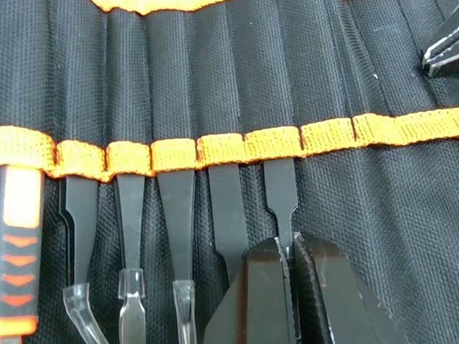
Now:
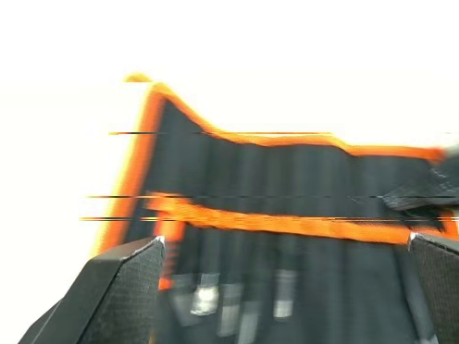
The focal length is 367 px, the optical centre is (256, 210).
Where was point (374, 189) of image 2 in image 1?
[402, 46]
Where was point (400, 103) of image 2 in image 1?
out of view
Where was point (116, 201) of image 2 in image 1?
out of view
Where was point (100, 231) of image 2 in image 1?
out of view
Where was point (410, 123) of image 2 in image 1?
out of view
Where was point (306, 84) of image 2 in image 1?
out of view
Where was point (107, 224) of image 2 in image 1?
out of view
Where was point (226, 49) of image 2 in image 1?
out of view
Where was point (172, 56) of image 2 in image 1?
out of view
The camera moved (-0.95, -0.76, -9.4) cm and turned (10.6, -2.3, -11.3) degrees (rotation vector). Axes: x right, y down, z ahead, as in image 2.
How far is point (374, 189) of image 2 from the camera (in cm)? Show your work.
In image 1: (402, 46)
Lens distortion: small
Without the rotation = (402, 46) rotated by (-10.6, 2.3, 11.3) degrees = (433, 151)
Disparity in x = 433 - 374 = 59 px
Pixels from centre = 433 - 256 = 177 px
Depth = (focal length × move right - pixels from centre × move ahead) / disparity = (367 × (-0.95) - 177 × (-9.4)) / 59 = (-348.65 - (-1663.8)) / 59 = 1315.15 / 59 = 22.3 cm
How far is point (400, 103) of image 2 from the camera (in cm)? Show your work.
In image 1: out of view, so can't triangulate
Depth ≈ 26.3 cm
